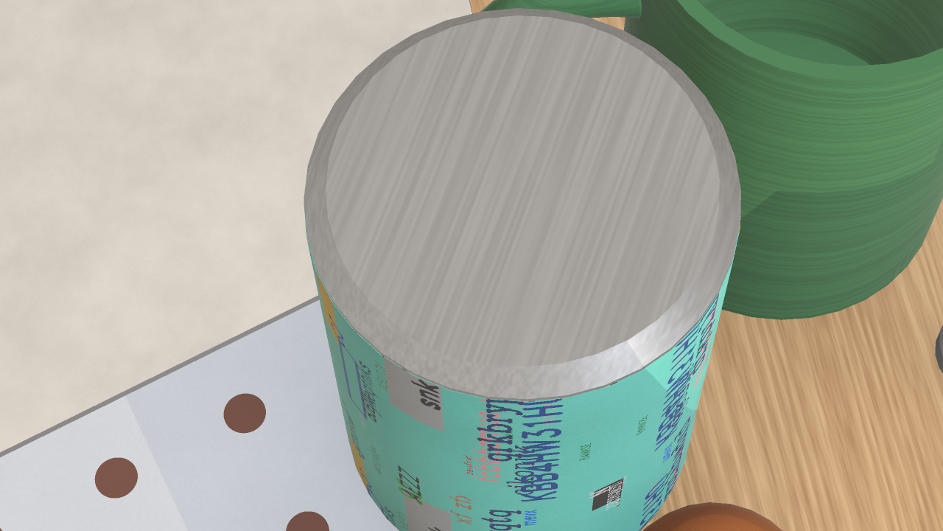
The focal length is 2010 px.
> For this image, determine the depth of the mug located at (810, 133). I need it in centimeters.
36.8 centimeters
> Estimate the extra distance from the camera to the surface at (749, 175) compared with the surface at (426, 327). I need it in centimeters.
6.3 centimeters
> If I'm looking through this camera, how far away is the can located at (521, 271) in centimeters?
32.9 centimeters
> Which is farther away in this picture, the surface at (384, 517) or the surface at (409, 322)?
the surface at (384, 517)
